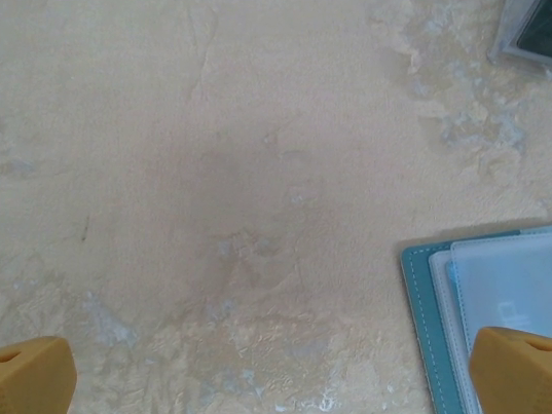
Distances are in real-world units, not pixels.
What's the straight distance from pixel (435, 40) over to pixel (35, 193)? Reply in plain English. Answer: Roughly 0.233 m.
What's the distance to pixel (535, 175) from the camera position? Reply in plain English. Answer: The camera is 0.205 m from pixel (535, 175).
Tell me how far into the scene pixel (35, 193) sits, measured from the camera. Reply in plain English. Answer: Roughly 0.207 m from the viewpoint.
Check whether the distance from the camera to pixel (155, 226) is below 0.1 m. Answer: No.
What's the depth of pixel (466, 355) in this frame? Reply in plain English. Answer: The camera is 0.180 m from pixel (466, 355).
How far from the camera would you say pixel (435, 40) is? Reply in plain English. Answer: Around 0.223 m.
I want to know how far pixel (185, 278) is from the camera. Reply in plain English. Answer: Looks like 0.196 m.
